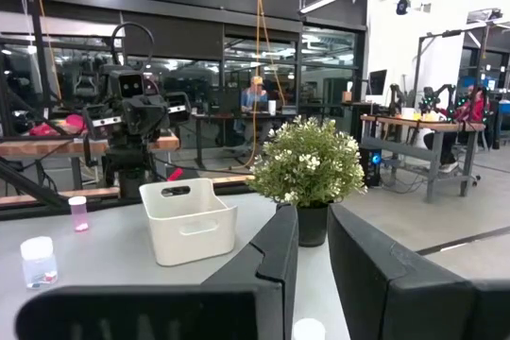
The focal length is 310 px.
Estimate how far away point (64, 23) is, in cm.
369.0
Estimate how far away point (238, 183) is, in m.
0.85
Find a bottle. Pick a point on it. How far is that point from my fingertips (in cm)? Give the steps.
Where the fingertips would meet: at (318, 218), depth ≈ 10.9 cm
Bottle: at (40, 269), depth ≈ 39.6 cm
Forward = object depth - fingertip depth = 39.6 - 10.9 = 28.7 cm
Right of the fingertips ≈ -33.7 cm
Down from the fingertips ≈ 11.7 cm
Distance = √(forward² + right² + down²) = √(28.7² + (-33.7)² + 11.7²) = 45.8 cm
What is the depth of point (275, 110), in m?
4.61
